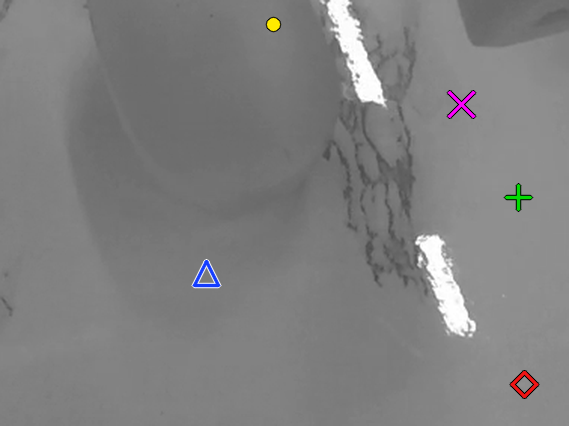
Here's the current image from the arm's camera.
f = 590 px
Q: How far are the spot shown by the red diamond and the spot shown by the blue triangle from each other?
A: 66 mm
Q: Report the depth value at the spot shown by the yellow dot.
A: 112 mm
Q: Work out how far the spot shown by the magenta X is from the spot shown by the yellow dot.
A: 48 mm
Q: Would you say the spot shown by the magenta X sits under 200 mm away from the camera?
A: yes
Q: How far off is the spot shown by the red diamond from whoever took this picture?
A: 121 mm
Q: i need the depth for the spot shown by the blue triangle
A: 117 mm
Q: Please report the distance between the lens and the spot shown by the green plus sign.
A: 131 mm
